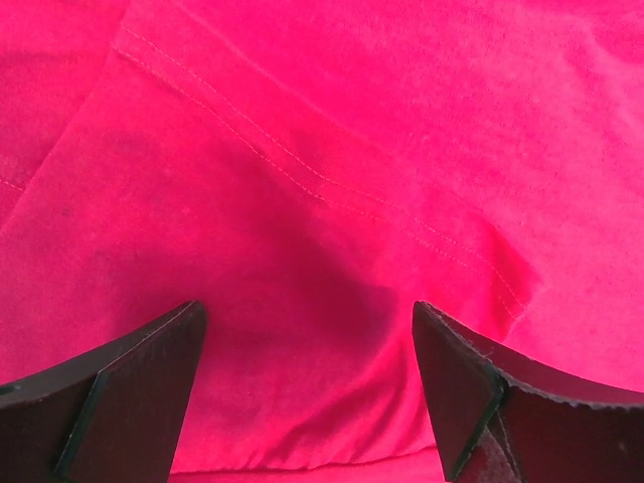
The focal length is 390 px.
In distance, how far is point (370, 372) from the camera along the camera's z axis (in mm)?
166

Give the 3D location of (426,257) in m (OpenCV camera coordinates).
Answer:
(0.041, 0.005, 0.164)

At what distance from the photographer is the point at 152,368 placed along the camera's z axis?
4.07 inches

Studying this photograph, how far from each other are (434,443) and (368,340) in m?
0.062

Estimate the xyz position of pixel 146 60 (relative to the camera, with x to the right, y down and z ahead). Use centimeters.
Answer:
(-6.0, -6.1, 12.8)

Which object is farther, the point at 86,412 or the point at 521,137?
the point at 521,137

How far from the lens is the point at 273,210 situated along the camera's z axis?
14.5 cm

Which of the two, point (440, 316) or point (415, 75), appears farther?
point (415, 75)

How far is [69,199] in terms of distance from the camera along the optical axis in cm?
13.0

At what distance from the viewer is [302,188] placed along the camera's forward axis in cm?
14.6

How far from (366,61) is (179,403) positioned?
13.4 cm

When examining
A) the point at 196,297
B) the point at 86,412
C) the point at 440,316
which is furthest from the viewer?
the point at 196,297

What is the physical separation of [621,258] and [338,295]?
0.466 feet

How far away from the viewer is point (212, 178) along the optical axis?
5.48 inches

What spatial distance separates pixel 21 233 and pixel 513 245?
0.623 feet

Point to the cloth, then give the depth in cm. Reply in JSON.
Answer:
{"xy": [332, 201], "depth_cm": 15.0}

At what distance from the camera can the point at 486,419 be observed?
3.23 inches

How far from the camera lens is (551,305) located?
18.5 centimetres
